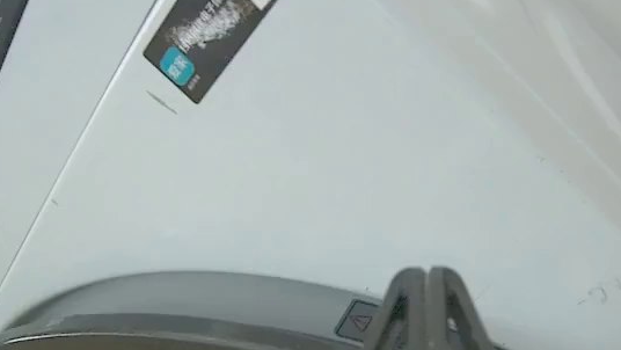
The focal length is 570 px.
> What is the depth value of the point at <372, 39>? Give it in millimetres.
approx. 187 millimetres
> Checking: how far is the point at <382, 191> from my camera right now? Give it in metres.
approx. 0.209 metres
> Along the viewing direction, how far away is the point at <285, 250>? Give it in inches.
approx. 9.3 inches
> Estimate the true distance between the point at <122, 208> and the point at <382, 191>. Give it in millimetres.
approx. 112 millimetres
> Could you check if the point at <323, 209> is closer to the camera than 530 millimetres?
yes
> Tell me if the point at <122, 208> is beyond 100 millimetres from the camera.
yes
